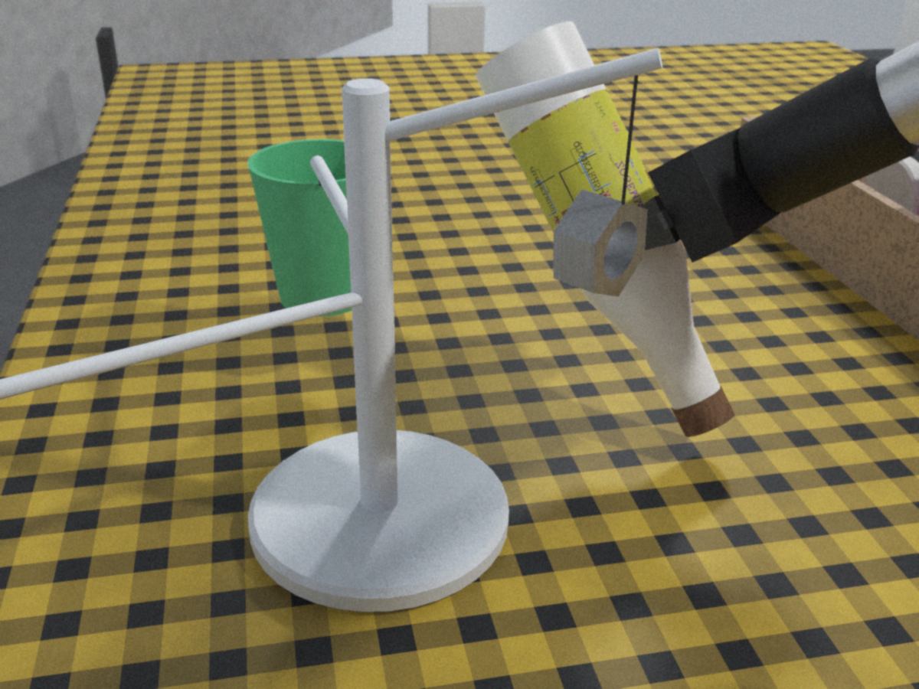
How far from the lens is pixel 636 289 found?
0.515m

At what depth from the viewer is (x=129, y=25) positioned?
3.796 meters

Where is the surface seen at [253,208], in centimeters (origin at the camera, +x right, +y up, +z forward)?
(-18.3, 12.1, 86.7)

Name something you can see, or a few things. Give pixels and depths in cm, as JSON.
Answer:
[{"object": "nut", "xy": [591, 240], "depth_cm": 38.6}]

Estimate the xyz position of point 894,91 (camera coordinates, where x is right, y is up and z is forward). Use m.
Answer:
(0.185, 0.108, 0.416)

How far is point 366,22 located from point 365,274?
5.349 m

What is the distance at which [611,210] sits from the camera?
15.37 inches

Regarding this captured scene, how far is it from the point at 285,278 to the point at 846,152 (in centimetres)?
31.1

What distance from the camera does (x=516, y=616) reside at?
44.6 centimetres

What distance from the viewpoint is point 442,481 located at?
1.669ft

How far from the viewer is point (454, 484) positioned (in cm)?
50.7

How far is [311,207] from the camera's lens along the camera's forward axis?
538 millimetres

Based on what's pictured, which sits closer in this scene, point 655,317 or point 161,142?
point 655,317

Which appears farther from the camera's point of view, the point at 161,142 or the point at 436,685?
the point at 161,142

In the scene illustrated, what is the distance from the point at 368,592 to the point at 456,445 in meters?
0.119

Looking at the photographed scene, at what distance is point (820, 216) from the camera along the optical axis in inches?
30.37

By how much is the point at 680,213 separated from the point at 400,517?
19.9cm

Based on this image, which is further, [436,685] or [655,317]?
[655,317]
